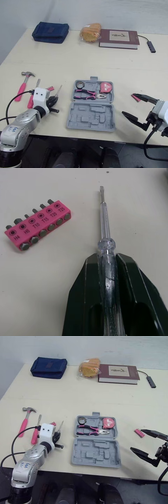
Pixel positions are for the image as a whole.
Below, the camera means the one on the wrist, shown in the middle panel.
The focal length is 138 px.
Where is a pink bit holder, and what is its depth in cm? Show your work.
Location: (38, 224)
Edges: (11, 241), (63, 204)
Apparent size = sqrt((63 - 11)^2 + (241 - 204)^2) = 64 px
Real size: about 5.5 cm
Depth = focal length * real size / apparent size = 138 * 5.5 / 64 = 11.9 cm
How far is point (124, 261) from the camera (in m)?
0.078
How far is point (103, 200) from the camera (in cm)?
13.9
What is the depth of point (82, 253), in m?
0.116
